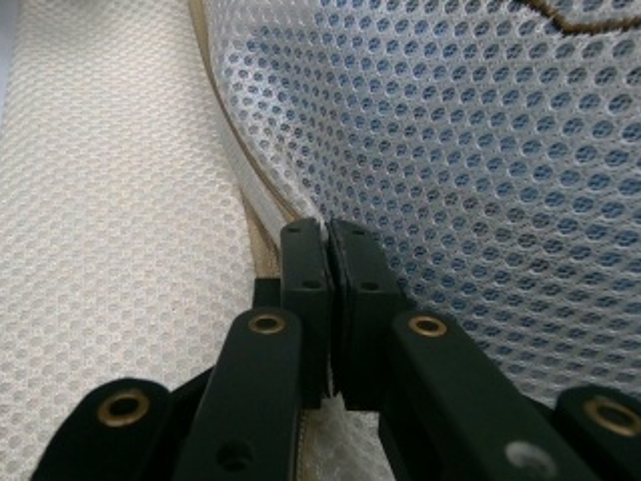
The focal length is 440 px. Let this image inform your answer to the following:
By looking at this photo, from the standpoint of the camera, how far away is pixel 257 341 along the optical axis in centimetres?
6.6

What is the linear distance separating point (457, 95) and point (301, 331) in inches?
2.67

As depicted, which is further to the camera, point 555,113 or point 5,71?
point 5,71

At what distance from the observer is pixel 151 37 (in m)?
0.177

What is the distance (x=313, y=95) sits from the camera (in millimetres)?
131

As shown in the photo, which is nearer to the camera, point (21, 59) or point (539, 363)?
point (539, 363)

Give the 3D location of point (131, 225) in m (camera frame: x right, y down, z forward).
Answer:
(-0.059, -0.005, 0.132)

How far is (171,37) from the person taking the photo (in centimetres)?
17.8

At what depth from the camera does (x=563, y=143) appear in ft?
0.303

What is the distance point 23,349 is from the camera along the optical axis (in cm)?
11.8

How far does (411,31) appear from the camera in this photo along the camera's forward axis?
4.16 inches

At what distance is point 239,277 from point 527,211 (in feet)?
0.252

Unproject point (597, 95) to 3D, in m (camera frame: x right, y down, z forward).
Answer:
(0.048, -0.025, 0.080)

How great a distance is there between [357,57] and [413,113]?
0.022 metres

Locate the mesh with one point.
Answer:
(509, 151)

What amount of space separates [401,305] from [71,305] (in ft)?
0.338

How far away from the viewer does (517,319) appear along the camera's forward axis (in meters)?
0.091

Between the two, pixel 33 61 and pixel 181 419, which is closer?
pixel 181 419
